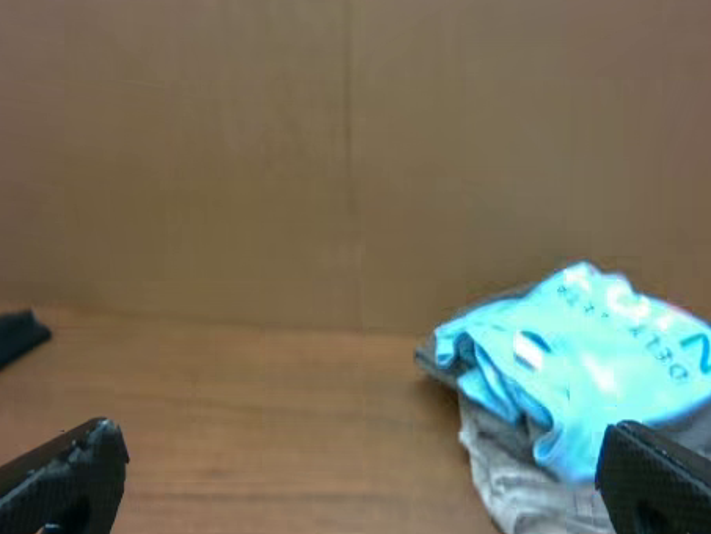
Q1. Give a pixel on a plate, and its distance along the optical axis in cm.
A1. I don't see the plate anywhere in the frame.

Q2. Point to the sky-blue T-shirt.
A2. [589, 362]

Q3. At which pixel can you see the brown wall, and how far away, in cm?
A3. [333, 137], 58 cm

